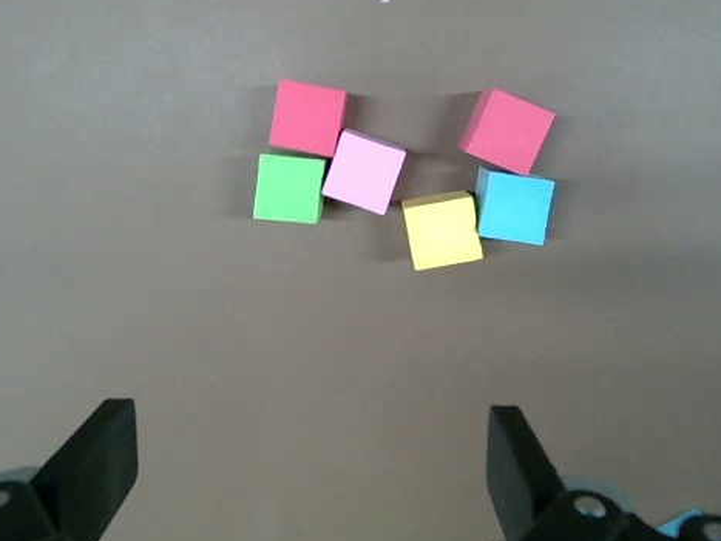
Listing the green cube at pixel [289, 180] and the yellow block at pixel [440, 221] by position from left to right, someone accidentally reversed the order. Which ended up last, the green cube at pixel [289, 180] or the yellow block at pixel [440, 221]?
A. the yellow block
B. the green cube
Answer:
B
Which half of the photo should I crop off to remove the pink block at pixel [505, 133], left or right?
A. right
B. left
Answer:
A
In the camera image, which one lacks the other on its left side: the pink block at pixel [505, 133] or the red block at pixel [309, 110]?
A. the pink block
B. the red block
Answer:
B
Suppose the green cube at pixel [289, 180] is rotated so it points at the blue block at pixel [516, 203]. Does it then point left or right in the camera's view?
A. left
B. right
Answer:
B
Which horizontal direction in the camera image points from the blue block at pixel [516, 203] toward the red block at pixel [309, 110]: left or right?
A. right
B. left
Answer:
B
